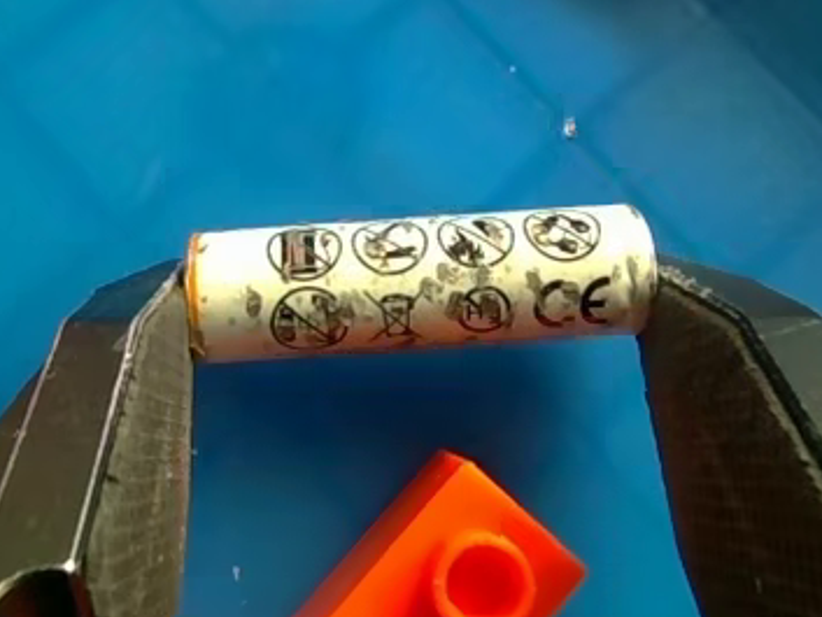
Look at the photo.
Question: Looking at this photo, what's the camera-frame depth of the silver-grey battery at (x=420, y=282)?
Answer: roughly 3.7 in

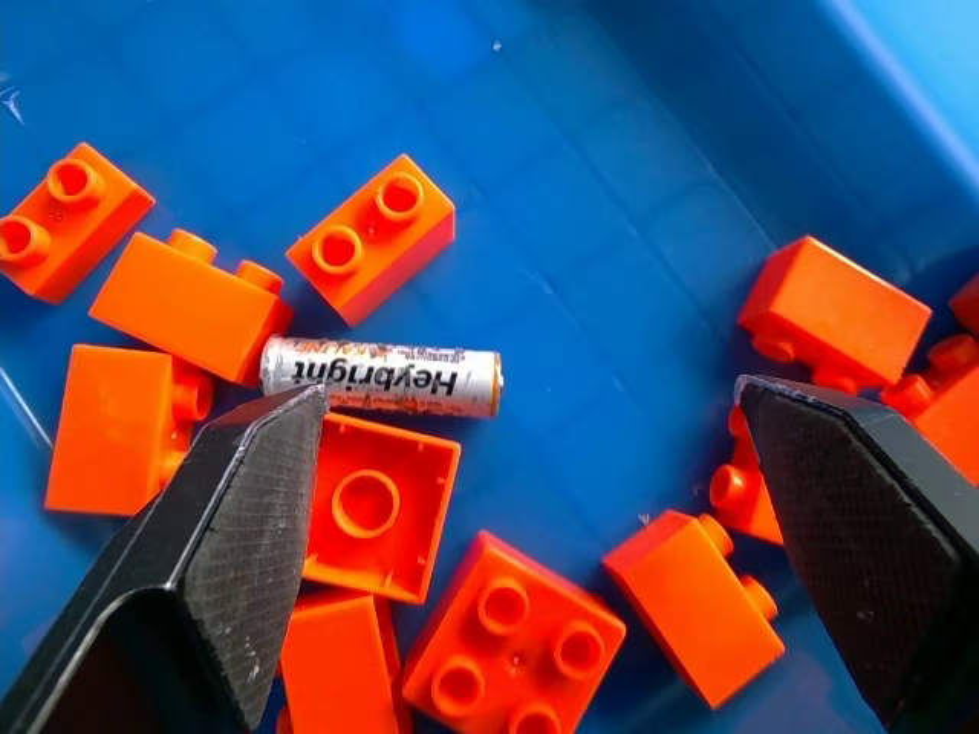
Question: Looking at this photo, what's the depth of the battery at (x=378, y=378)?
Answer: roughly 4.5 in

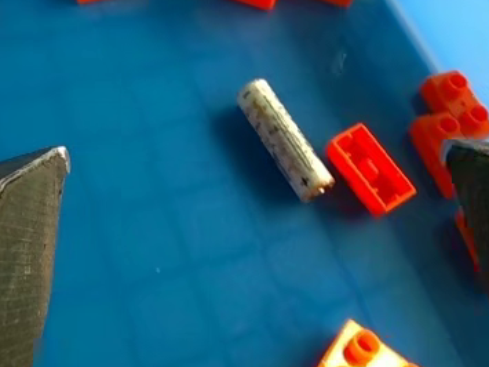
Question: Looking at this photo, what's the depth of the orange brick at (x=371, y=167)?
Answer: roughly 7.2 in

